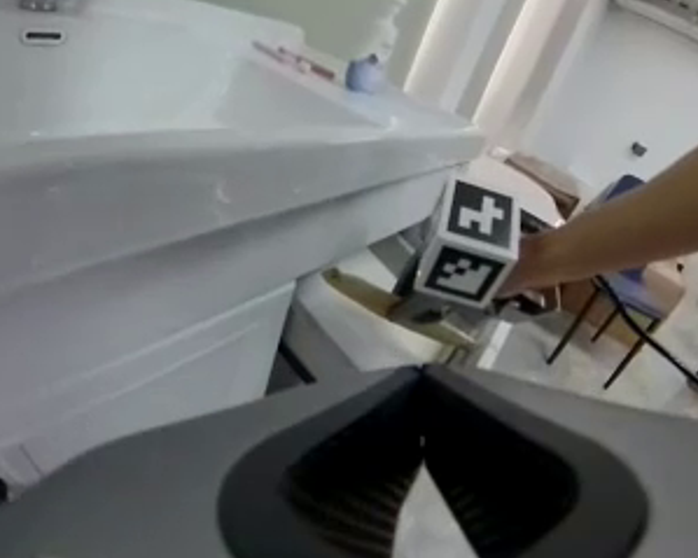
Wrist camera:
- So how far away from us is point <372, 66> in this picture (millimeters)?
= 482
- So how far away from us is the soap bottle at pixel <374, 45> in this picture (millimeters)?
= 463
- So how far away from us is point <496, 262> in this picture (millimeters)?
= 251
